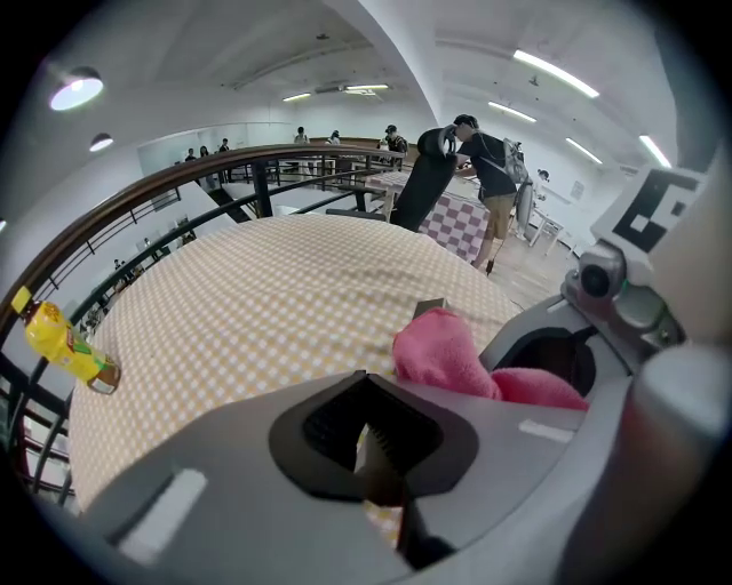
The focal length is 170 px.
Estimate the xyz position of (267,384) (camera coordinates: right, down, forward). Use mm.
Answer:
(-120, 117, 176)

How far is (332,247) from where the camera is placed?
39.5cm

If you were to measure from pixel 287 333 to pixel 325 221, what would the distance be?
38.3 centimetres

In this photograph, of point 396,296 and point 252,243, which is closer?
point 396,296

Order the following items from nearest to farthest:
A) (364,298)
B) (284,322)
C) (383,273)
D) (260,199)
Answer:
(284,322) → (364,298) → (383,273) → (260,199)

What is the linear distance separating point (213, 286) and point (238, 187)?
6859 millimetres

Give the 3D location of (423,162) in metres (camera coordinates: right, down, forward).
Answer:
(0.308, -0.676, 0.780)

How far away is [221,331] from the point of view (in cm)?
21.2

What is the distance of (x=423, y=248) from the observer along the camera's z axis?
1.442ft

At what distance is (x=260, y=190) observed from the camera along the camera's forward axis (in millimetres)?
703

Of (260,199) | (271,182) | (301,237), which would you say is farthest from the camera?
(271,182)

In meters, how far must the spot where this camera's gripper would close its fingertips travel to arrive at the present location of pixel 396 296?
0.195

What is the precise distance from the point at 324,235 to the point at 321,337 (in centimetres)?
29.3

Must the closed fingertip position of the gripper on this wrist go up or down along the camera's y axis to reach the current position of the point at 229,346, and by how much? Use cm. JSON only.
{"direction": "down", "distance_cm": 3.0}

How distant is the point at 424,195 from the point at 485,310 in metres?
0.720

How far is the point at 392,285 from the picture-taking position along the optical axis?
1.050 feet

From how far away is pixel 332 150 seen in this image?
1011 millimetres

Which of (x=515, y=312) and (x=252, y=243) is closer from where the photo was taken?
(x=515, y=312)

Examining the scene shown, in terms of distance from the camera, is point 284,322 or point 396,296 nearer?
point 284,322

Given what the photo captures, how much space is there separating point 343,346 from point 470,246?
1.349m

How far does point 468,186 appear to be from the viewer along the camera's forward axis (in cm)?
118.2

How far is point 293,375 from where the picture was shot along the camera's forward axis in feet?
0.619

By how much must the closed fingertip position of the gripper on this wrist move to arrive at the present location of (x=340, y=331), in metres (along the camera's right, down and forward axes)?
(-0.045, 0.009, 0.129)

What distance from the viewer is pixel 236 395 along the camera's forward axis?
15.8 cm

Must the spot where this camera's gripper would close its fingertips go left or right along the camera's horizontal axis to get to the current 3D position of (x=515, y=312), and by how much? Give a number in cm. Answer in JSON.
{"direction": "right", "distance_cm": 31.1}

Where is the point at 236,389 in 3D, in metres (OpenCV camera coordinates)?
(-0.160, 0.125, 0.164)
